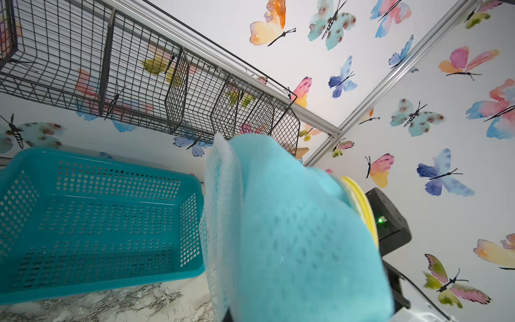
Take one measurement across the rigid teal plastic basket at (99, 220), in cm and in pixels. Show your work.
Real size ≈ 25.9 cm
Edge pixels: (100, 158), (102, 289)
Apparent size = √((102 - 100)² + (289 - 158)²) = 131 px
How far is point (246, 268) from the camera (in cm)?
7.1
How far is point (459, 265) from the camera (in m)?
0.512
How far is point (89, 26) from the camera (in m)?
0.315
